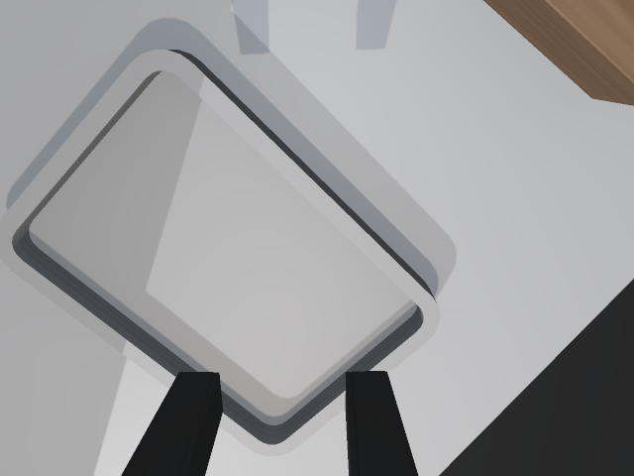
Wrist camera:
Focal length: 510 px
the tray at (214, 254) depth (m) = 0.22
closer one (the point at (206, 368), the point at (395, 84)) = point at (395, 84)
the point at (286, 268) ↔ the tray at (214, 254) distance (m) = 0.03
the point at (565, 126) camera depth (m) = 0.20
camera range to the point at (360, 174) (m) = 0.21
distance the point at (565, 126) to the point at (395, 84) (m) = 0.07
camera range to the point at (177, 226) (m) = 0.21
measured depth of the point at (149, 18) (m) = 0.19
